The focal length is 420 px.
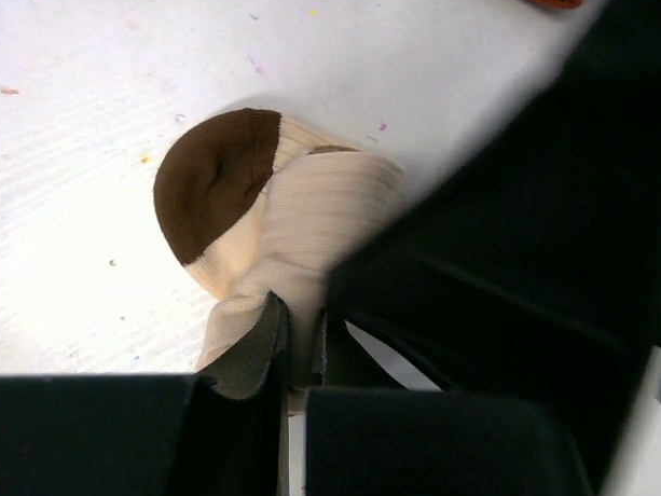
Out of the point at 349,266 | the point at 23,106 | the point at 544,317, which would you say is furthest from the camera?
the point at 23,106

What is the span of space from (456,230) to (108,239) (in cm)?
13.9

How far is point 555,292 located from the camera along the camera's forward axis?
76mm

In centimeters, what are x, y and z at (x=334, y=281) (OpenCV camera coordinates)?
(0.1, 1.0, 11.8)

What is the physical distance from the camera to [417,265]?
9.7cm

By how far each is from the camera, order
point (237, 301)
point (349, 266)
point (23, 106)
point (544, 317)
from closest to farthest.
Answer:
1. point (544, 317)
2. point (349, 266)
3. point (237, 301)
4. point (23, 106)

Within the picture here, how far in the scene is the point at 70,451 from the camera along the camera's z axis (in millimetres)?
30

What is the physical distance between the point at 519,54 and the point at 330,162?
0.351 feet

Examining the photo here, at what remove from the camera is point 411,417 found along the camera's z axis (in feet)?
0.105

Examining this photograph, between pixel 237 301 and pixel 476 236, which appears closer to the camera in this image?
pixel 476 236

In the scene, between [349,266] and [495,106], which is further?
[495,106]

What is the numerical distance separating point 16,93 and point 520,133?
0.180 metres

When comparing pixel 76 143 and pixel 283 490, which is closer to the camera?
pixel 283 490

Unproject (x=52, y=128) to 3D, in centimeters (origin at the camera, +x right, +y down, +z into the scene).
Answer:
(-10.8, -4.6, 16.2)

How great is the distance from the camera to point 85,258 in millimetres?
166

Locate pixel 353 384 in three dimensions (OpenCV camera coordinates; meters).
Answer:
(0.004, 0.024, 0.075)

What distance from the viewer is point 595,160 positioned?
0.069 meters

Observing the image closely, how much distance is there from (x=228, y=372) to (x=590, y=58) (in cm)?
8.0

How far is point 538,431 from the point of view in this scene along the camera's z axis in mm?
31

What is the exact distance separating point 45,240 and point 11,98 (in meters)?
0.055

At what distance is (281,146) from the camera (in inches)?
6.24

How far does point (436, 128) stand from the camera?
179 millimetres

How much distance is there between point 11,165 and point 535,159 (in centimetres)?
18.2
